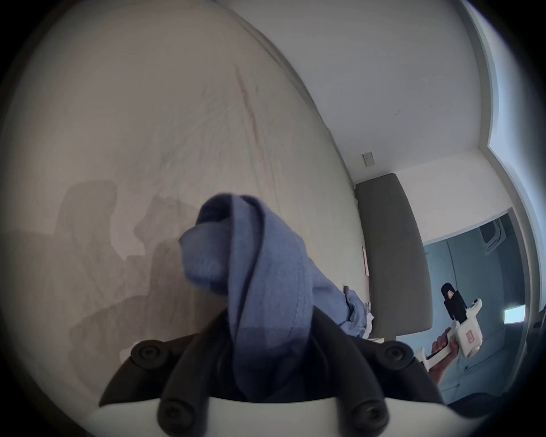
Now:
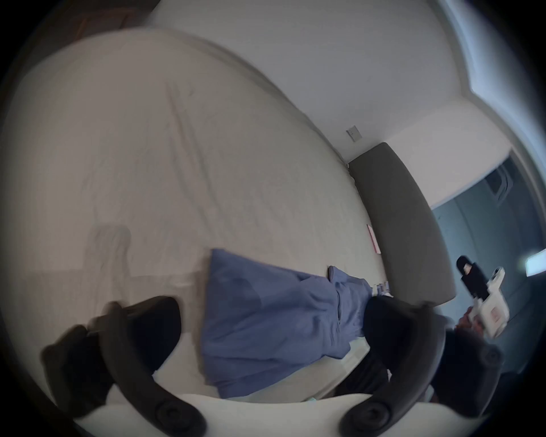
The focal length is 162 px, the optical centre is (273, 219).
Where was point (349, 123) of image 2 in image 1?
[367, 148]
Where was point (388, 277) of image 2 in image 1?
[371, 299]
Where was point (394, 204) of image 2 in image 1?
[389, 233]
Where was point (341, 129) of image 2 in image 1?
[358, 152]
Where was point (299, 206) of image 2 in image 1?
[320, 220]
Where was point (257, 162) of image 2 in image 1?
[296, 174]
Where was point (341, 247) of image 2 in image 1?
[342, 262]
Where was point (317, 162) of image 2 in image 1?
[334, 181]
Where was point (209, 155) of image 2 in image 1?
[266, 159]
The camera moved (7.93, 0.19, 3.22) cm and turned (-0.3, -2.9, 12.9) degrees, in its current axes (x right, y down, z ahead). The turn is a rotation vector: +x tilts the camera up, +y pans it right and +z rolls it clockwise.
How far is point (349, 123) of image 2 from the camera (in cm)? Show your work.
In image 1: (367, 148)
Lens distortion: too large to triangulate
Depth by eye ≈ 118.1 cm
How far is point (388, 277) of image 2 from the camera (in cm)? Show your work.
In image 1: (371, 299)
Lens distortion: too large to triangulate
Depth by eye ≈ 92.4 cm
